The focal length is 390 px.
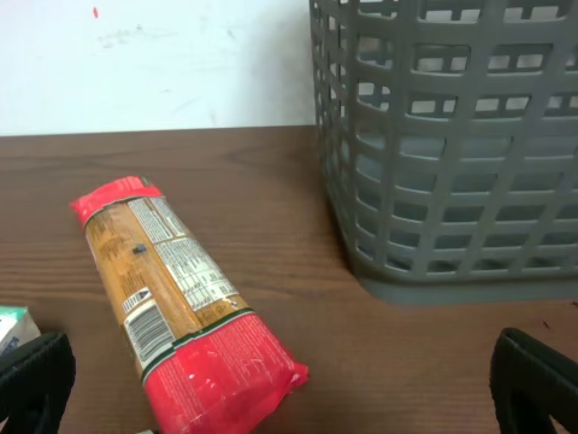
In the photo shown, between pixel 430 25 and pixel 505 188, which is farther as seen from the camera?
pixel 505 188

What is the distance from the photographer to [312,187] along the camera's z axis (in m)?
0.457

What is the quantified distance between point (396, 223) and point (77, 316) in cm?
24.8

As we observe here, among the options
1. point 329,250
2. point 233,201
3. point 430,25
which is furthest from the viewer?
point 233,201

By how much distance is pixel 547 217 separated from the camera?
25.2 centimetres

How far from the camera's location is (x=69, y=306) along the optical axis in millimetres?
300

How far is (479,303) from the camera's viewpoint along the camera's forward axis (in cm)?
31.4

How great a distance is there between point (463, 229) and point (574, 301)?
0.447 ft

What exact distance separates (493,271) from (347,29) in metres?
0.193

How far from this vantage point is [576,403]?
67 millimetres

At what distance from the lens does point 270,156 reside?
1.709 ft

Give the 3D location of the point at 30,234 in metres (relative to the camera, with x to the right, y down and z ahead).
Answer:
(-0.263, 0.018, 0.376)

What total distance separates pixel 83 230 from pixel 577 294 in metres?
0.436

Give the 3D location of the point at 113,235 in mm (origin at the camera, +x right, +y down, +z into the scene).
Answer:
(-151, 16, 326)

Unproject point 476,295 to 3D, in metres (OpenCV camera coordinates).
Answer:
(0.141, 0.060, 0.307)

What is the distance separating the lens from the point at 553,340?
288 millimetres

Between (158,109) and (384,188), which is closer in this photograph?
(384,188)

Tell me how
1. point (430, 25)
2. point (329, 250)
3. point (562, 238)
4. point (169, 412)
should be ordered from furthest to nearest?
1. point (329, 250)
2. point (562, 238)
3. point (169, 412)
4. point (430, 25)

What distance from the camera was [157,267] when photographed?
29.4 centimetres

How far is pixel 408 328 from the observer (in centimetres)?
29.4

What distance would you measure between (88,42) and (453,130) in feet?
1.672

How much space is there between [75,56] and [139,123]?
124mm

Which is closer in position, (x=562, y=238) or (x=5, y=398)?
(x=5, y=398)
